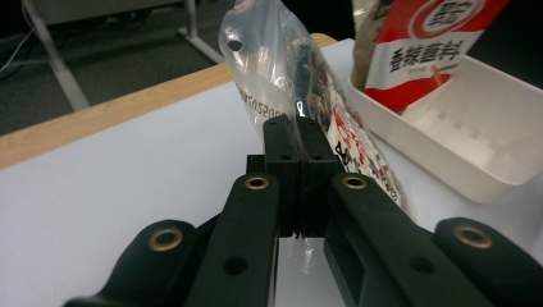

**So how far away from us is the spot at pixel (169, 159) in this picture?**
approximately 30.9 cm

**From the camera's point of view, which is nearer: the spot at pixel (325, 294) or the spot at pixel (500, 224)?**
the spot at pixel (325, 294)

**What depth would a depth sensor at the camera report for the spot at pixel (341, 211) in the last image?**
approximately 7.2 cm

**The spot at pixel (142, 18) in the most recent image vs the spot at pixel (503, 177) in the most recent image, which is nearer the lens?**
the spot at pixel (503, 177) in the most recent image

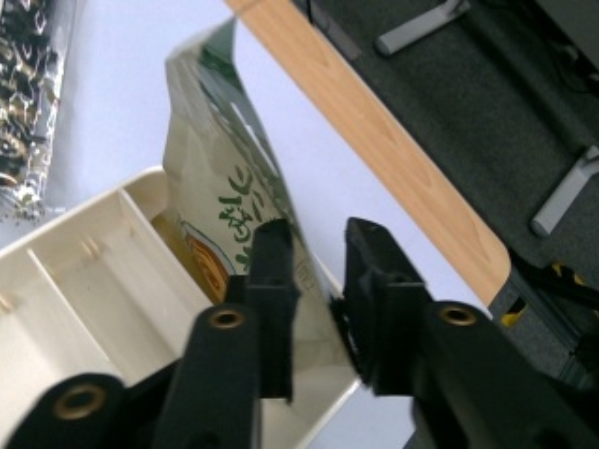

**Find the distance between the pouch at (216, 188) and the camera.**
approximately 16.9 cm

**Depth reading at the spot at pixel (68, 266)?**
approximately 22.0 cm

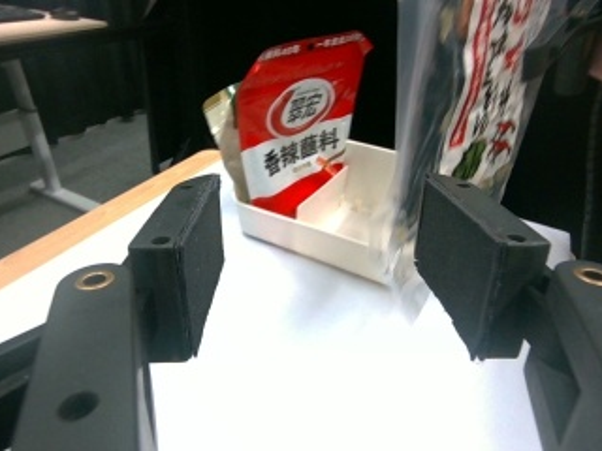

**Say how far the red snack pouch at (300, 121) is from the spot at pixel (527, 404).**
approximately 33.6 cm

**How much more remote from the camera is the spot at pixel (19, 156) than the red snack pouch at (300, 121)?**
approximately 165.5 cm

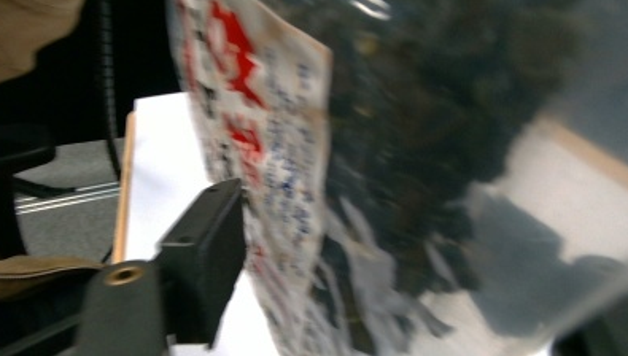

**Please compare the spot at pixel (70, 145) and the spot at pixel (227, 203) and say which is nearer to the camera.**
the spot at pixel (227, 203)

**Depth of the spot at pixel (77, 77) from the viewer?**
approximately 119.0 cm

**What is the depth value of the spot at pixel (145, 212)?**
approximately 33.8 cm

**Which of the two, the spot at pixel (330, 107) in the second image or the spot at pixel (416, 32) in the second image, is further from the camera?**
the spot at pixel (416, 32) in the second image

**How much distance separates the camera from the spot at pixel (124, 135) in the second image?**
approximately 26.4 cm

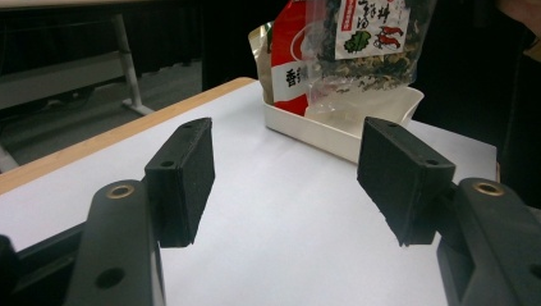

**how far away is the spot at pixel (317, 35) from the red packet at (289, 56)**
approximately 6.0 cm

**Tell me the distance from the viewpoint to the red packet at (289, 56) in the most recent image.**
approximately 42.5 cm

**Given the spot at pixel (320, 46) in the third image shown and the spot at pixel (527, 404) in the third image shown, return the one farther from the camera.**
the spot at pixel (320, 46) in the third image shown

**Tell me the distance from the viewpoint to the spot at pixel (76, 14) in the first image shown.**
approximately 133.6 cm

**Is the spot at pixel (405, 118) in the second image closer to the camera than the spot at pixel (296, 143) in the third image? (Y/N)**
N

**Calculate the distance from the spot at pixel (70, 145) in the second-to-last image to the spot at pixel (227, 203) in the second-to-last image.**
approximately 175.9 cm

